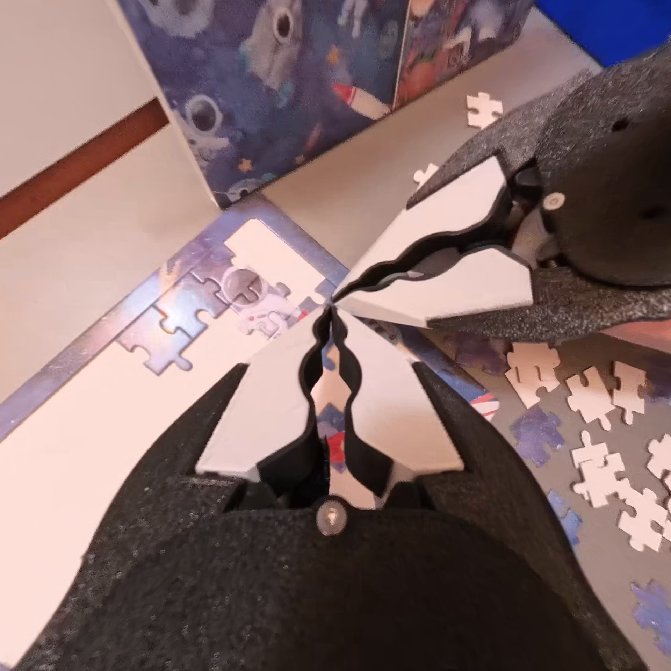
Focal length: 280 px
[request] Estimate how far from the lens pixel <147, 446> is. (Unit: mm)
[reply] 151 millimetres.
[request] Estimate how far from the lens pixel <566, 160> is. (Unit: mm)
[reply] 95 millimetres.
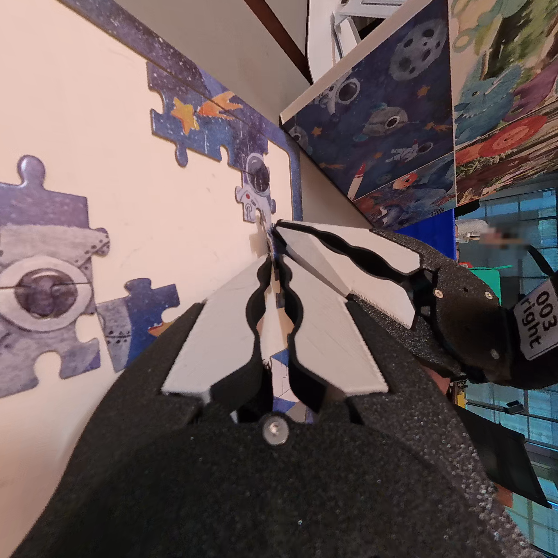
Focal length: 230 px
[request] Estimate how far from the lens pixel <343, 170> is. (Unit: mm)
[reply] 241 millimetres.
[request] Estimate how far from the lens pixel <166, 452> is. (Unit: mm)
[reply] 48 millimetres.
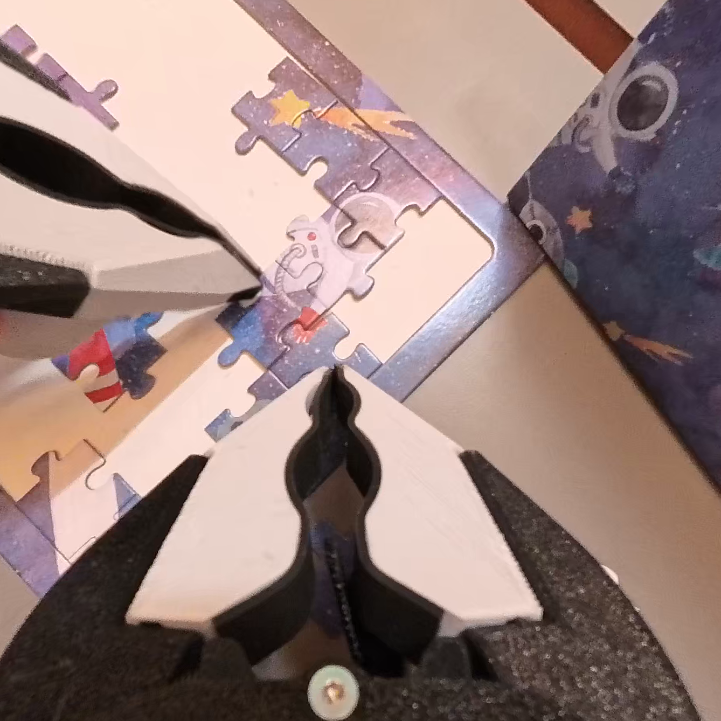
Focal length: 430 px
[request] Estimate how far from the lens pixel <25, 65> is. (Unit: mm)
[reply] 114 millimetres.
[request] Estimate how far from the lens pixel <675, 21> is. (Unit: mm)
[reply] 118 millimetres.
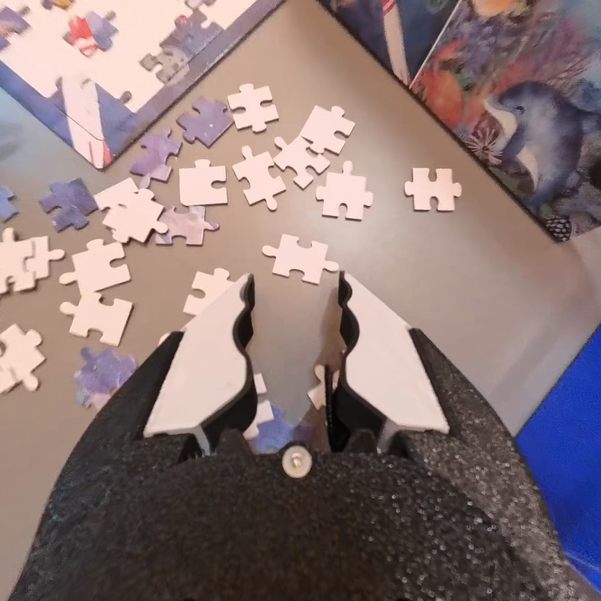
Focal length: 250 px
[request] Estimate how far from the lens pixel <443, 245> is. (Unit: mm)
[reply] 170 millimetres.
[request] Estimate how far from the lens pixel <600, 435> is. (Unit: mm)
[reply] 117 millimetres.
